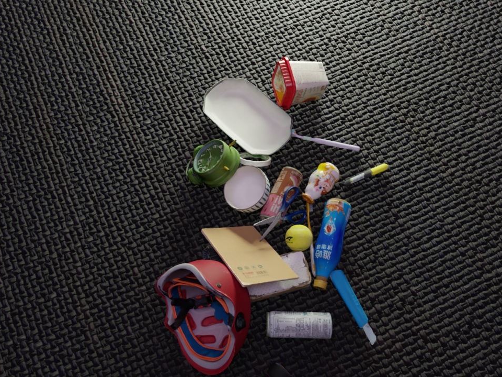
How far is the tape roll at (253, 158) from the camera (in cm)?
122.6
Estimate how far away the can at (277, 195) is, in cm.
119.6
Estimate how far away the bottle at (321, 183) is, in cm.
120.2
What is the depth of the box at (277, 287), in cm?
112.6
